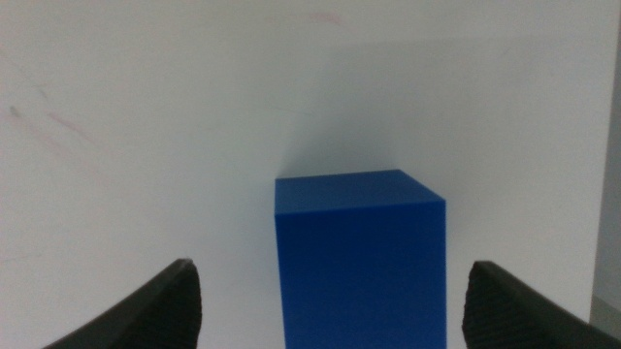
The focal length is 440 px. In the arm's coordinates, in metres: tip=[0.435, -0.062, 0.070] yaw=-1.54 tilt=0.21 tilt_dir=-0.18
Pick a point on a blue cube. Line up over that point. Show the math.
Blue cube: pixel (361, 256)
Spot straight below the gripper: (331, 274)
Offset right in the picture ≈ 0.009 m
Offset up in the picture ≈ 0.006 m
Picture right, in the arm's axes = (cos(yaw), sin(yaw)) = (cos(-1.54), sin(-1.54)) = (0.031, -1.000)
Picture up, in the arm's axes = (-sin(yaw), cos(yaw)) = (1.000, 0.031)
Move = offset right · picture right + offset up · picture up = 0.009 · (0.031, -1.000) + 0.006 · (1.000, 0.031) = (0.006, -0.009) m
New position = tip + move = (0.435, -0.062) + (0.006, -0.009) = (0.441, -0.071) m
Length of the move = √(0.006² + (-0.009)²) = 0.011 m
Already lined up (within 0.02 m)? 0.011 < 0.02, so yes
